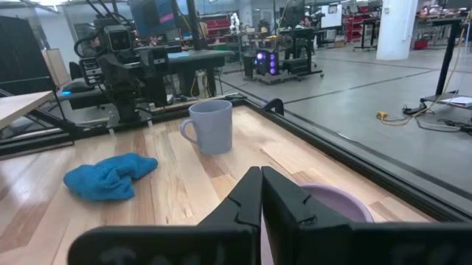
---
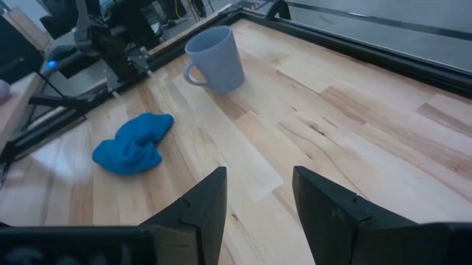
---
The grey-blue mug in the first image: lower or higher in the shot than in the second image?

lower

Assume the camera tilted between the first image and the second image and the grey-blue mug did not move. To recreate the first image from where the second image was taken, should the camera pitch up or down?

up

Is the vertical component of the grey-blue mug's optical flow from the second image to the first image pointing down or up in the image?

down

